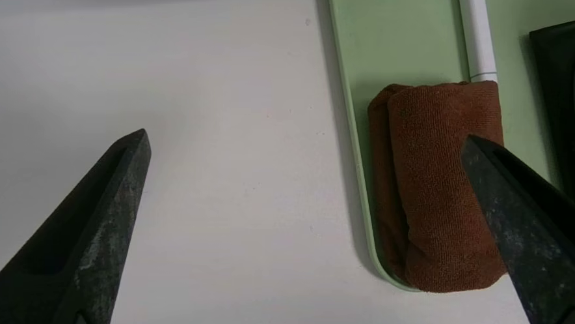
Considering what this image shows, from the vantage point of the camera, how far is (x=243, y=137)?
289 millimetres

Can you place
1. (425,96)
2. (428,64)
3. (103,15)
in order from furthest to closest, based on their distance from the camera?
(428,64), (103,15), (425,96)

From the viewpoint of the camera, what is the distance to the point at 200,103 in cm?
28.5

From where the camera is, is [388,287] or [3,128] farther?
[388,287]

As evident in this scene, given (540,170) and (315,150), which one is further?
(540,170)

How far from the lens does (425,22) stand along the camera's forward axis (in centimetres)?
32.0

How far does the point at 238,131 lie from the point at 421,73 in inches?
5.67

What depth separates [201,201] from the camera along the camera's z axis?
10.99 inches

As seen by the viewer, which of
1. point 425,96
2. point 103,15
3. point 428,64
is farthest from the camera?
point 428,64

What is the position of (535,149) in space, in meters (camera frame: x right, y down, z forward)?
(0.191, -0.010, 0.329)

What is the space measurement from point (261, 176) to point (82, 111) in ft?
0.413

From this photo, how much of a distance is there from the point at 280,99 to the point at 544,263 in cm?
22.6

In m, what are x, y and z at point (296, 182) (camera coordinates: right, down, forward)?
(0.006, 0.014, 0.293)

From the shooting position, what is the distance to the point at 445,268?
9.92 inches

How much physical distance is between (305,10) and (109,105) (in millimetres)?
154

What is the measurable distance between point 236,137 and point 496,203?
0.202 m

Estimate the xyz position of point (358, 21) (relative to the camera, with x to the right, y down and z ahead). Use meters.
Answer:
(0.052, -0.103, 0.310)

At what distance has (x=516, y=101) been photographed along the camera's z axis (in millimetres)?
330

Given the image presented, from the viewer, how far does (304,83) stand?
30.0 centimetres

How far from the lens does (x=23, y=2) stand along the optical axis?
0.881ft

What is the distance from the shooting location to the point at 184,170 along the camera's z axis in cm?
27.9

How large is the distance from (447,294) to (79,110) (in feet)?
0.936

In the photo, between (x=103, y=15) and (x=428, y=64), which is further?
(x=428, y=64)
